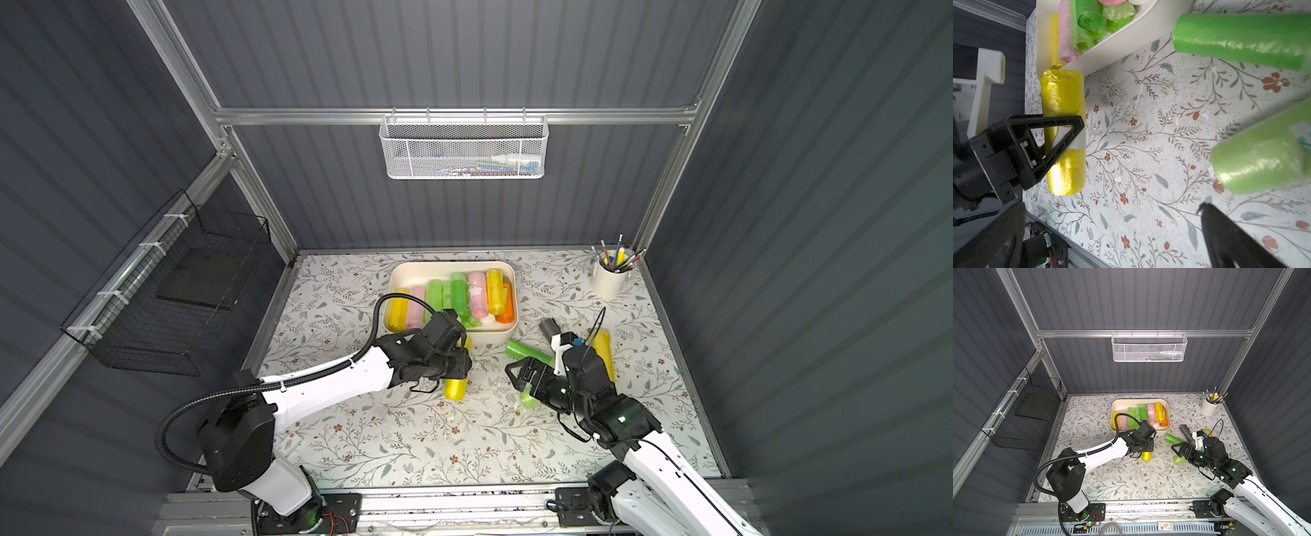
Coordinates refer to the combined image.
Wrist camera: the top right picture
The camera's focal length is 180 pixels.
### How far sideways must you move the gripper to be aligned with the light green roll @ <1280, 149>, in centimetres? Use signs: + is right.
12.3

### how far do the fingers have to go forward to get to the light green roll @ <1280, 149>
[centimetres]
4.6

